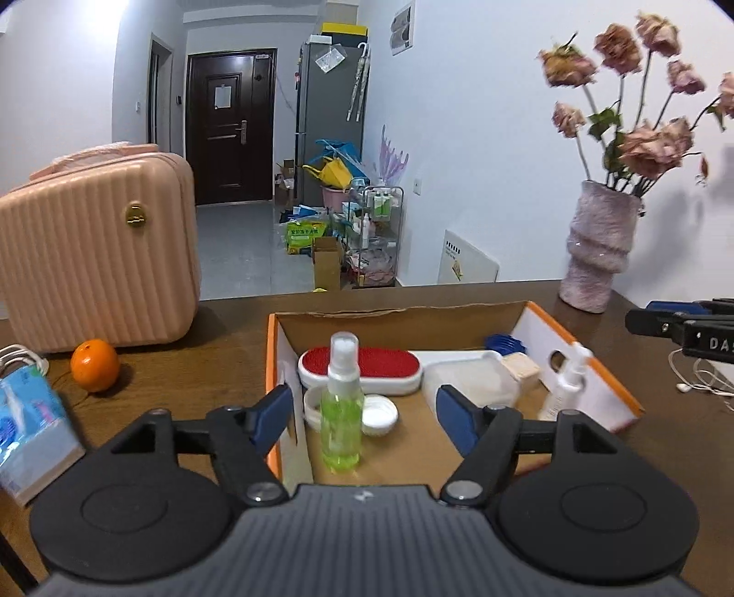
Estimate depth: the spot at column 188, row 133. -> 3.59 m.
From this vantage point, how far off is the spot at column 462, row 179? -> 1.37 m.
What depth would a depth sensor at the camera report for the spot at column 338, row 117? -> 2.56 m.
From where this photo was taken, how far away is the spot at column 364, row 522? -> 0.05 m.
Check if the spot at column 224, row 234 is closer to camera than the spot at column 462, row 141. -> No.
What distance separates the spot at column 440, row 138 from the camera? -> 1.49 m.
